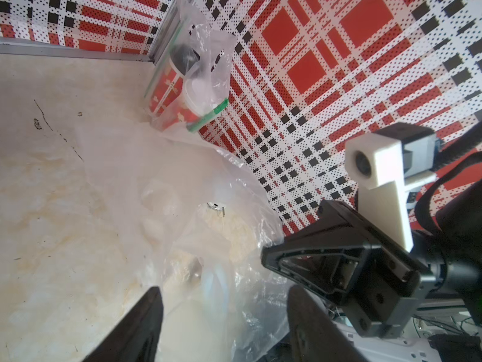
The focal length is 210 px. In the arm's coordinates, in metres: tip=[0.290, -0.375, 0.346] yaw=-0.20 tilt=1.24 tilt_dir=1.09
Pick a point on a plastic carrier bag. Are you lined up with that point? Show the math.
Plastic carrier bag: pixel (187, 92)
Spot straight below the gripper: (83, 337)
Offset right in the image ~ 0.017 m
Offset up in the image ~ 0.376 m
Image right, in the arm's axes = (cos(yaw), sin(yaw)) = (cos(-0.20), sin(-0.20)) = (0.980, -0.199)
Image up, in the arm's axes = (-sin(yaw), cos(yaw)) = (0.199, 0.980)
Move = offset right * image right + offset up * image up = 0.017 * (0.980, -0.199) + 0.376 * (0.199, 0.980) = (0.091, 0.365) m
Goal = tip + move = (0.290, -0.375) + (0.091, 0.365) = (0.381, -0.010) m
Distance to move = sqrt(0.091**2 + 0.365**2) = 0.376 m
Lined up (within 0.02 m)? 0.376 >= 0.02, so no
